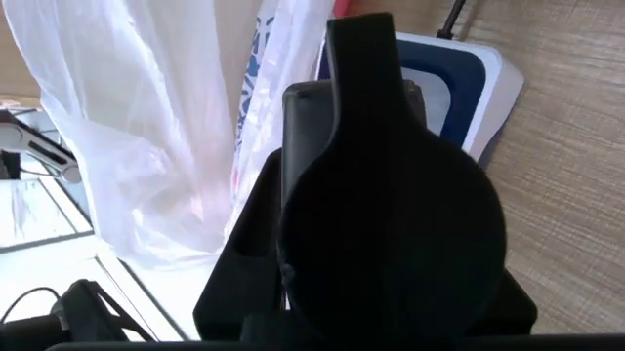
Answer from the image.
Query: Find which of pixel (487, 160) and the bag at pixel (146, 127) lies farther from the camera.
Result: That's the bag at pixel (146, 127).
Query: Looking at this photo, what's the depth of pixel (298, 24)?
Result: I'd say 16.6 cm.
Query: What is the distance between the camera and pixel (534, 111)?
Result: 17.6 cm, roughly.
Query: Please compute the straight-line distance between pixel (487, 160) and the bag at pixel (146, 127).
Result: About 22.8 cm, straight-line.
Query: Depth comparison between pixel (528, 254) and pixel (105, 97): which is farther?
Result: pixel (105, 97)
